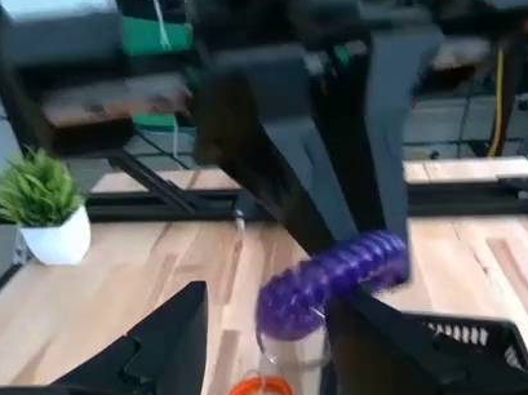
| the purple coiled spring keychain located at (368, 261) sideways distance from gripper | 0.022m to the right |
